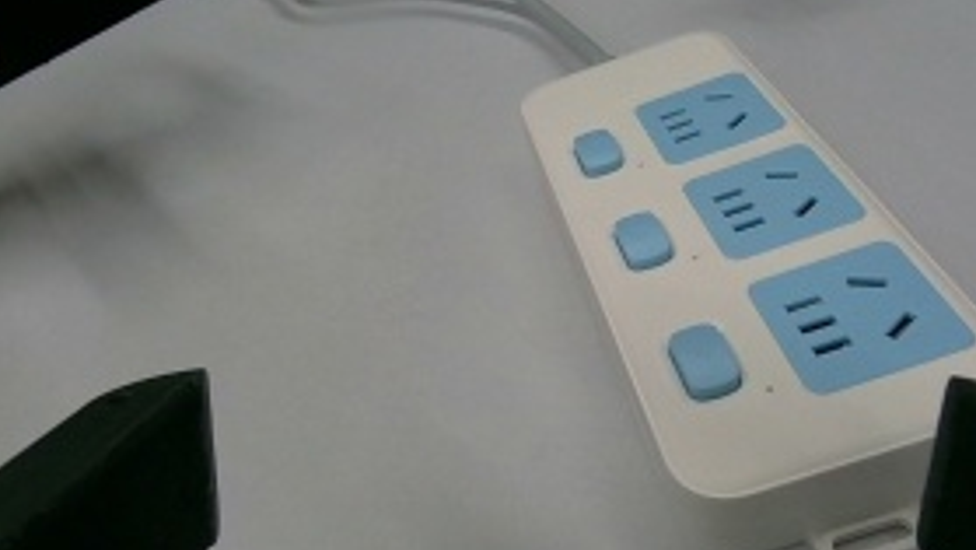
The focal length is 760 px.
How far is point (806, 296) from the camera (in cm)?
16.6
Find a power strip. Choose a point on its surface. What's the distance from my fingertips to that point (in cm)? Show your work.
Where the fingertips would meet: at (548, 383), depth ≈ 11.2 cm
Power strip: at (795, 327), depth ≈ 16.1 cm
Forward = object depth - fingertip depth = 16.1 - 11.2 = 4.9 cm
Right of the fingertips ≈ 5.6 cm
Down from the fingertips ≈ -0.9 cm
Total distance = √(forward² + right² + down²) = √(4.9² + 5.6² + (-0.9)²) = 7.5 cm
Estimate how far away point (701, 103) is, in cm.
22.2
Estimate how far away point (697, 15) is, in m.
0.31
